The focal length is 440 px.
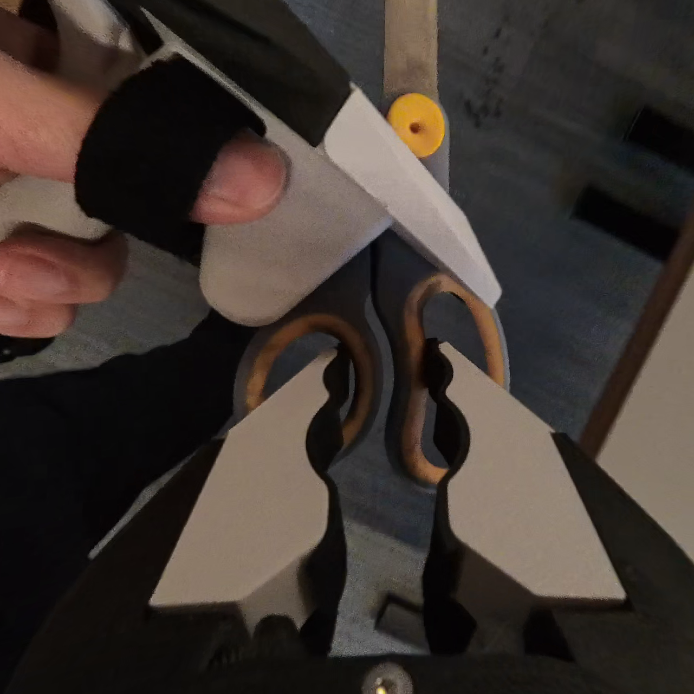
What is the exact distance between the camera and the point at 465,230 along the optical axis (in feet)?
0.385

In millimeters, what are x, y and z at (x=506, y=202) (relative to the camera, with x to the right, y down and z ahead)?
(370, -324, 982)

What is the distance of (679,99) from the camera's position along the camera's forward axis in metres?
0.940

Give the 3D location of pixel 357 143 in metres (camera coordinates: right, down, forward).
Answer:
(0.004, -0.044, 0.100)

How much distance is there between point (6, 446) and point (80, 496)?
0.208ft

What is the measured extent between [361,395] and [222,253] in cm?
5.3

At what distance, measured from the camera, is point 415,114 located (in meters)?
0.119

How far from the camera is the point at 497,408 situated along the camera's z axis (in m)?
0.098

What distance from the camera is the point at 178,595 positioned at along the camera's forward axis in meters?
0.064

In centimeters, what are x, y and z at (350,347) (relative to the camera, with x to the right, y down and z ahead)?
(0.3, 0.0, 13.1)

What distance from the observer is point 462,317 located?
3.102ft

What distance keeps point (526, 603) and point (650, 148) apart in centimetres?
117.8

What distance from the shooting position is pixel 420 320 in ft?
0.430

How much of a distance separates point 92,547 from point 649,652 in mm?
405

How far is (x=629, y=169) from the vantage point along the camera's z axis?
37.41 inches

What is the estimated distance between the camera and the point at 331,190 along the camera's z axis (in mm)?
108
